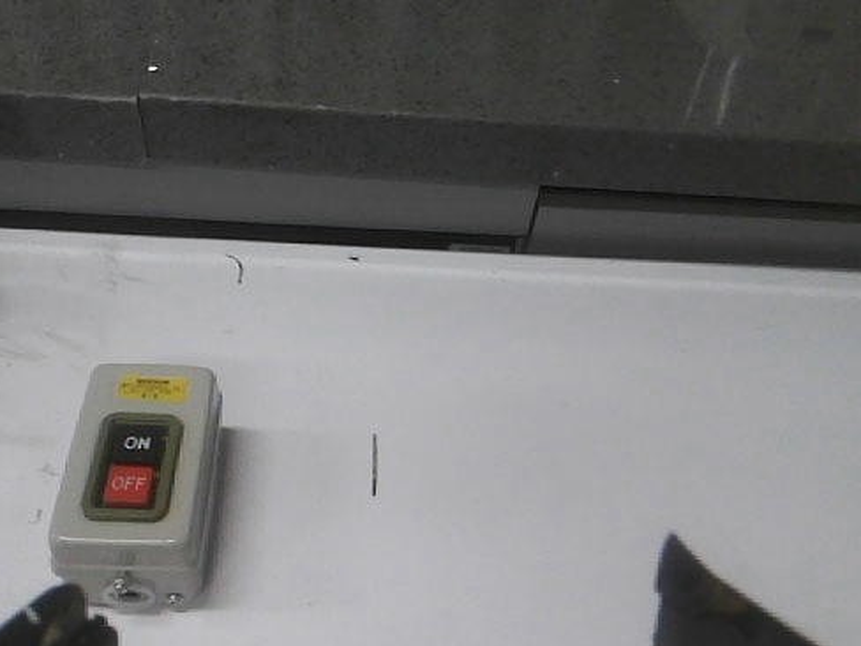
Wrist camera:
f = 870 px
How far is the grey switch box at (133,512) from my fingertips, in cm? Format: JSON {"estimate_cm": 23.8}
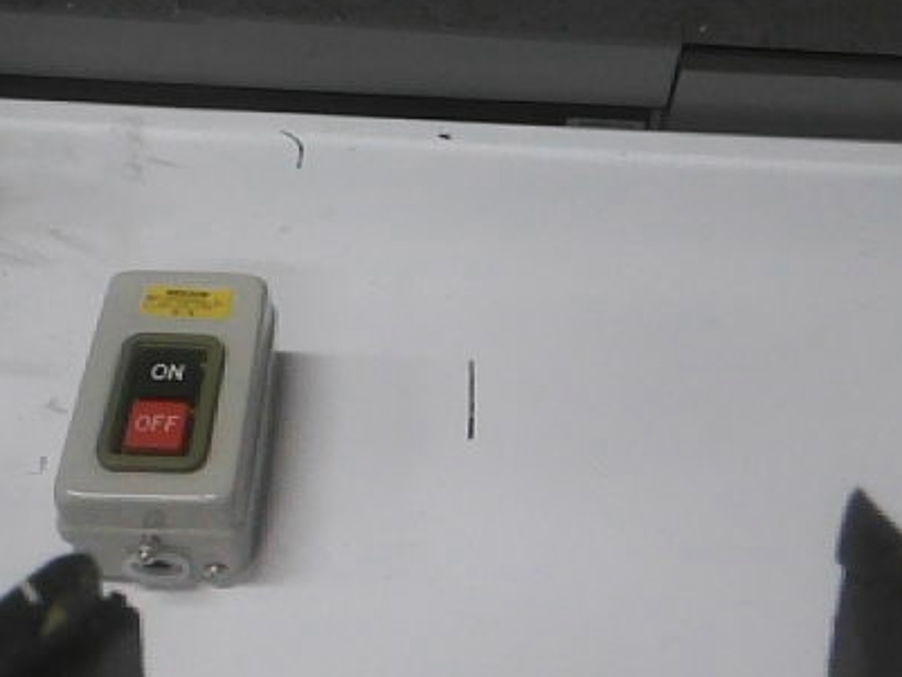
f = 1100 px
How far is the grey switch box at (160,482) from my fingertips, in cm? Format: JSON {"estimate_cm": 23.8}
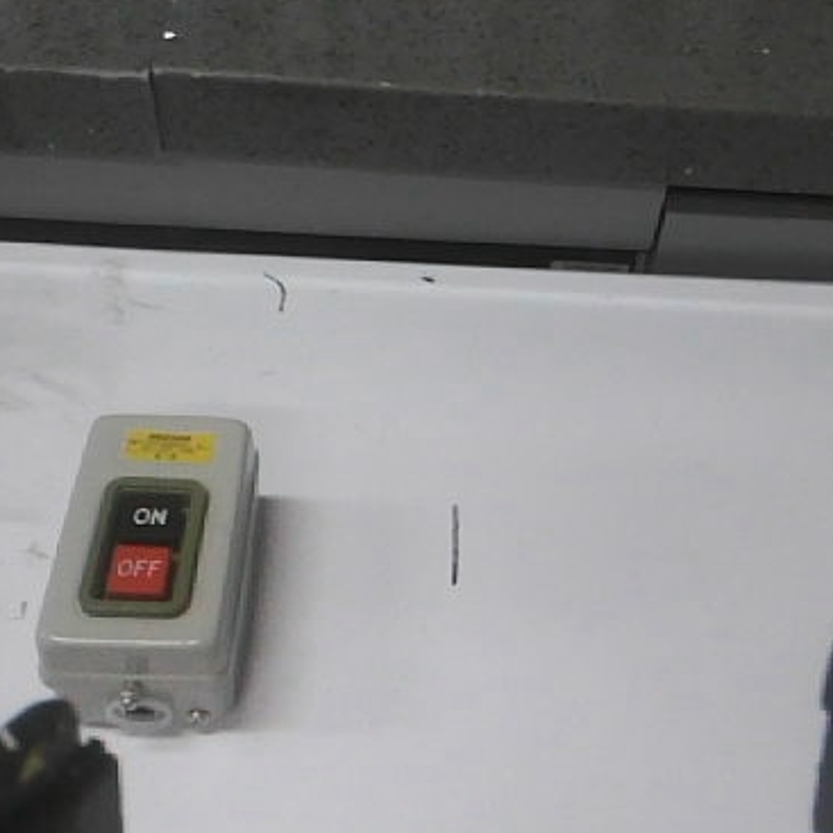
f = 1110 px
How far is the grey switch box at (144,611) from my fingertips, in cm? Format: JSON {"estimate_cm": 23.9}
